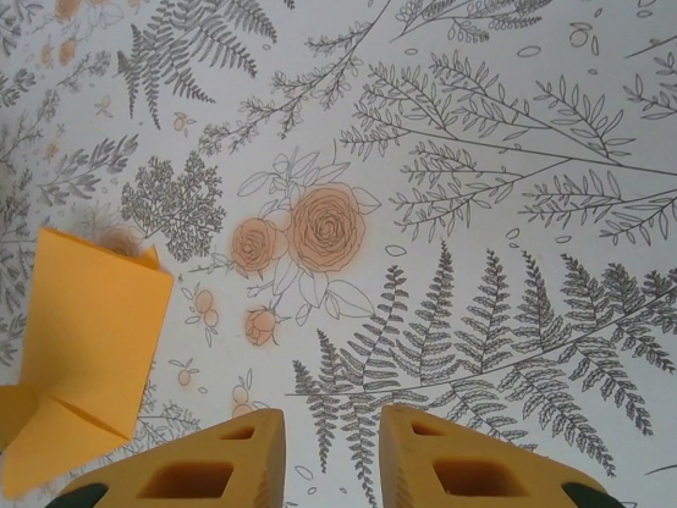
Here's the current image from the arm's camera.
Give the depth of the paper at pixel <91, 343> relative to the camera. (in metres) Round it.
~0.28 metres

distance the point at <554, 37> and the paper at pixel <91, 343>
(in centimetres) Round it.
~28 centimetres

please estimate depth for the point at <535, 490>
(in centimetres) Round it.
~6 centimetres

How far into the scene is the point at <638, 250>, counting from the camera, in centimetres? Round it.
~16 centimetres

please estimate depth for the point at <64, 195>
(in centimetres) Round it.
~32 centimetres

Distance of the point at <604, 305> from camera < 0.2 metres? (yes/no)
Yes

